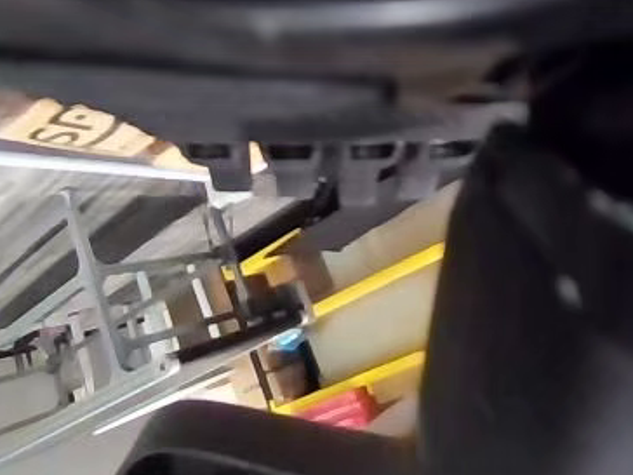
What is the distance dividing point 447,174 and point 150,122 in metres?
0.07

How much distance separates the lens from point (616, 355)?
49mm

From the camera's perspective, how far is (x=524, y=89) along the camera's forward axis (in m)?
0.06

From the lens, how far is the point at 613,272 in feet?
0.16

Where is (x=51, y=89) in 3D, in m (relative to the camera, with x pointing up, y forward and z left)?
(0.018, 0.064, 0.032)

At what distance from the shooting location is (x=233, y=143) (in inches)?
3.88

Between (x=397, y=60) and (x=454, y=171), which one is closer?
(x=397, y=60)

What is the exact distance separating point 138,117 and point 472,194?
4.8cm

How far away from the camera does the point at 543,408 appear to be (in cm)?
5.5

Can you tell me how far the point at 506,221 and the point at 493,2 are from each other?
0.02m

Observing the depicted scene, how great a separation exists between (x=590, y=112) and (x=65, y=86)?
6.0cm

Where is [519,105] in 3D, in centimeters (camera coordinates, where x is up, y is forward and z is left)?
(1.7, 6.5, -2.6)

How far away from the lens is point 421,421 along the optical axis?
3.13 inches

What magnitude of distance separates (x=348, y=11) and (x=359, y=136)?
0.04 m

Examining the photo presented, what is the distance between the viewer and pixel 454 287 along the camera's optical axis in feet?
0.23

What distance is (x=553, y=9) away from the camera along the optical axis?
5.0 centimetres

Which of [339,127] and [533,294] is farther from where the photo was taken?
[339,127]

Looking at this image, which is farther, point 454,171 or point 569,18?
point 454,171

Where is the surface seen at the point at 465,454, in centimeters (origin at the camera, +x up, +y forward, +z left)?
(-2.8, 6.7, -1.9)

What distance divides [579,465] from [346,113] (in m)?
0.05

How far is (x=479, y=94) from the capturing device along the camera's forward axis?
65 millimetres
